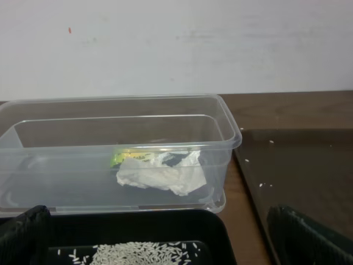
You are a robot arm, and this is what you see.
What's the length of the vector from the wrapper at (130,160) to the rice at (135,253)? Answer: About 3.9 inches apart.
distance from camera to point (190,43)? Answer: The camera is 22.1 inches from point (190,43).
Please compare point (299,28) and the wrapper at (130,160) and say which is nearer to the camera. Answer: The wrapper at (130,160) is the nearer one.
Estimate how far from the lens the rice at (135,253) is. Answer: Roughly 9.8 inches from the viewpoint.
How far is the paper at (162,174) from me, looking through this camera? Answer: The camera is 10.8 inches from the paper at (162,174).
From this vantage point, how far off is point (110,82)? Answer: Estimated at 23.3 inches.
